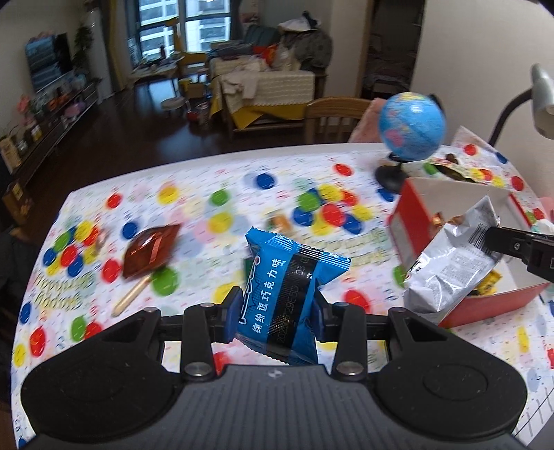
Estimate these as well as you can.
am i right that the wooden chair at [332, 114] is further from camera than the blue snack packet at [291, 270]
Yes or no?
Yes
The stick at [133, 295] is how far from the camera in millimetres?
328 millimetres
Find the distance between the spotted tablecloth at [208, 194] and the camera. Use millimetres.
485 millimetres
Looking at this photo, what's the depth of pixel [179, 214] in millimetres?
447 millimetres
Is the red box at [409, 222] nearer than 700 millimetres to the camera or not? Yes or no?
Yes
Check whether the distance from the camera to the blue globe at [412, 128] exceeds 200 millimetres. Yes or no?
Yes
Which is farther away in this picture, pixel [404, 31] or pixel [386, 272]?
Pixel [404, 31]
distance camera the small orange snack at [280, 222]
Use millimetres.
394 millimetres
